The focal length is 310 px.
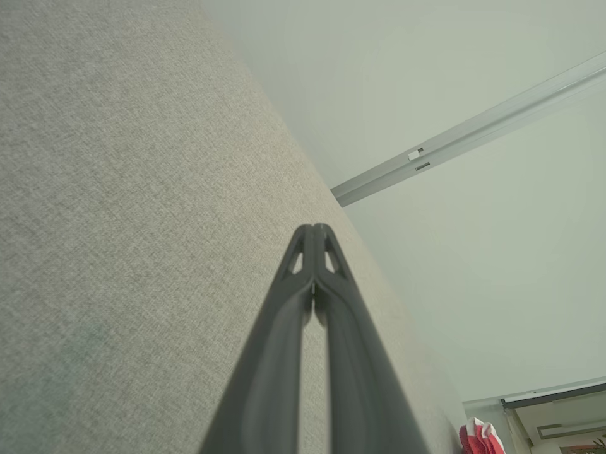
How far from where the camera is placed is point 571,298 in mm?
835

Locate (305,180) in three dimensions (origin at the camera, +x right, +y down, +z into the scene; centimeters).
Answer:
(0.6, -6.0, 38.6)

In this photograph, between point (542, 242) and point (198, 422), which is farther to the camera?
point (542, 242)

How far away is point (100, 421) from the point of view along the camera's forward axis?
0.13m

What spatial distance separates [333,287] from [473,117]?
2.339 ft

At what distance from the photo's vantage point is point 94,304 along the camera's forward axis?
14.2cm

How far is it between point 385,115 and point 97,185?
2.092 ft

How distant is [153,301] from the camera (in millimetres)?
165

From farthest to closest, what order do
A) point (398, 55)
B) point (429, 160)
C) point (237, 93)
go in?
point (429, 160) → point (398, 55) → point (237, 93)

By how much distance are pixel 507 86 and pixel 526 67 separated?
44mm

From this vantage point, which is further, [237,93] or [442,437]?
[442,437]

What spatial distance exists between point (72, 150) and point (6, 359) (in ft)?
0.33

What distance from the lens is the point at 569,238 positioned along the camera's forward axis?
74.1 cm

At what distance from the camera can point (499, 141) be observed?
656 millimetres

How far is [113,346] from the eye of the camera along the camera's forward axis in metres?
0.14

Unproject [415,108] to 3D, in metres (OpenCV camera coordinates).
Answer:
(0.249, -0.261, 0.654)

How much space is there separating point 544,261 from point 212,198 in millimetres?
912

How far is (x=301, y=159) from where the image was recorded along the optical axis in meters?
0.40

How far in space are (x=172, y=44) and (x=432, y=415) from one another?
564 mm

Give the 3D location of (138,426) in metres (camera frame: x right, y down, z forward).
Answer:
(-0.076, 0.093, 0.142)

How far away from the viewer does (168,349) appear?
0.16 m

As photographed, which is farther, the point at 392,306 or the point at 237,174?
the point at 392,306

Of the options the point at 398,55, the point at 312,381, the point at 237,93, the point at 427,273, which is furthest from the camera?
the point at 427,273
